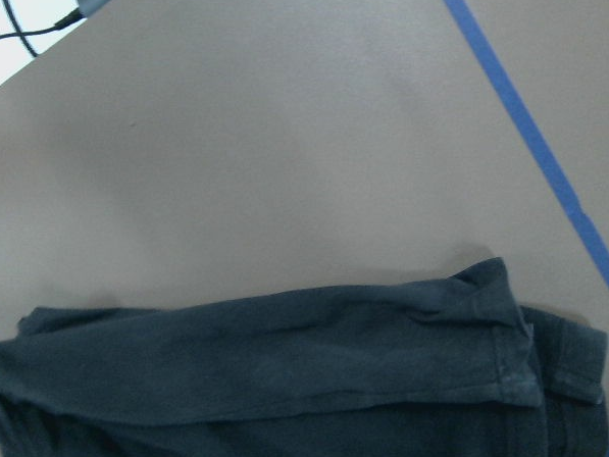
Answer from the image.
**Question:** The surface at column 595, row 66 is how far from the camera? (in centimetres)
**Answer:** 28.5 centimetres

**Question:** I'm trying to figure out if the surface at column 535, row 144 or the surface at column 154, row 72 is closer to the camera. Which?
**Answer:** The surface at column 535, row 144

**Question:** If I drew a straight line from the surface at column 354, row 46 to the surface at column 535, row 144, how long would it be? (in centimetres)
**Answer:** 13.1 centimetres

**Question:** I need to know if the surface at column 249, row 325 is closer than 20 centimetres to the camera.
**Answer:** No

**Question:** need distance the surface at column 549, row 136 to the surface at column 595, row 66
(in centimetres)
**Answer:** 4.8 centimetres

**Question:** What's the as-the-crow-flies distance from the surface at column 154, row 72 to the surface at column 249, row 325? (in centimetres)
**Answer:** 19.6 centimetres

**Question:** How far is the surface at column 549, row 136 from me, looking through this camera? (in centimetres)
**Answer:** 29.1 centimetres

